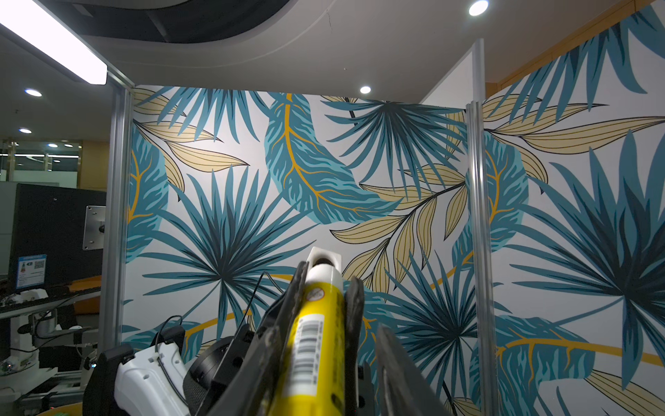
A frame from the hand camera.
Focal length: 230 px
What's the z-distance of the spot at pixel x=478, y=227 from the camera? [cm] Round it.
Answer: about 72 cm
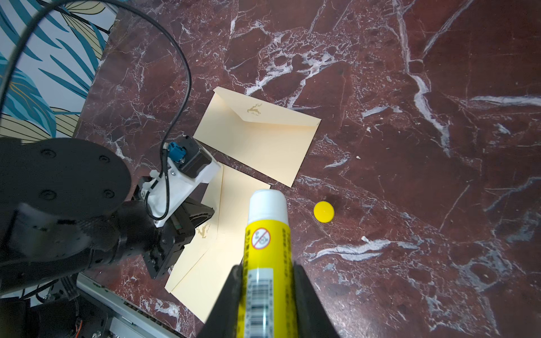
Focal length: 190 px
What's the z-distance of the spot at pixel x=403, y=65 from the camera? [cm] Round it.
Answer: about 27 cm
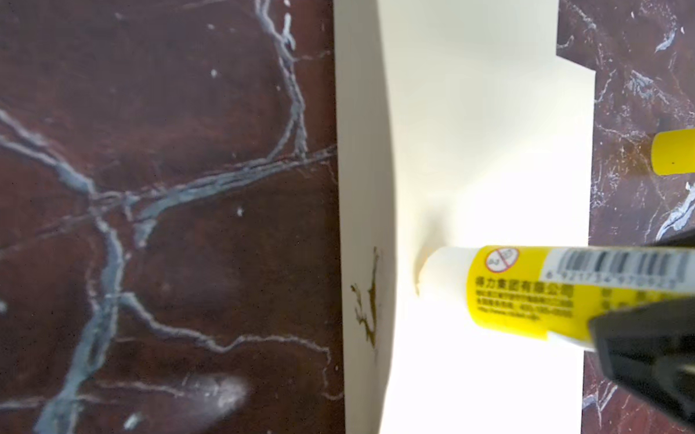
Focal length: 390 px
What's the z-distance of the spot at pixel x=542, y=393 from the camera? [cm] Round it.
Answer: about 18 cm
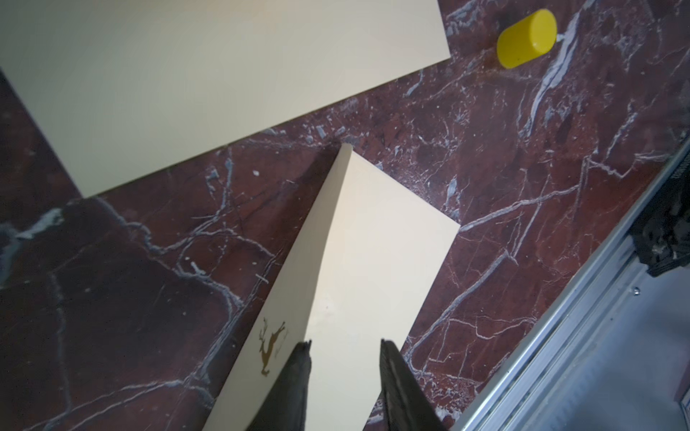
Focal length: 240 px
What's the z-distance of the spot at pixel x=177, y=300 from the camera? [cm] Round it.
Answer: about 13 cm
